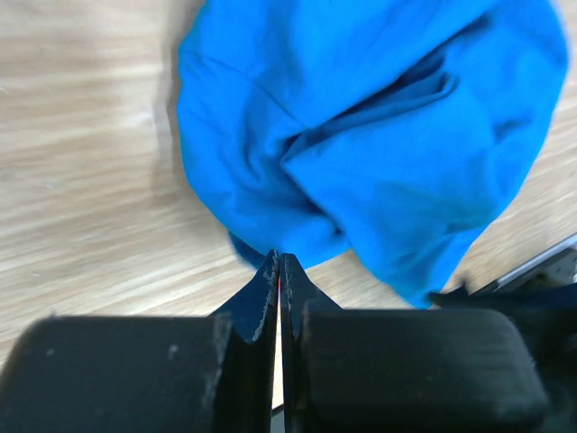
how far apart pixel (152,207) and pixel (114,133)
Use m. The straight-line distance between pixel (152,207) and pixel (114,133) is 0.040 m.
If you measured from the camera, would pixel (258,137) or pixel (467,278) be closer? When pixel (258,137) and pixel (467,278) are compared by distance to the camera, the closer is pixel (258,137).
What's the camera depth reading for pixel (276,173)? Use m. Judging by eye, pixel (276,173) is 0.204 m from the camera.
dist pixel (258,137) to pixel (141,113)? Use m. The straight-line distance between pixel (258,137) and pixel (141,113) is 0.059 m.
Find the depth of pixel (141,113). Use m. Seen from the camera, pixel (141,113) lies at a depth of 0.169 m.
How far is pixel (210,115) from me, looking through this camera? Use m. The scene depth at pixel (210,115) is 0.183 m.
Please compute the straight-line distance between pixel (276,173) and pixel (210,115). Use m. The distance of pixel (276,173) from pixel (210,115) is about 0.048 m.
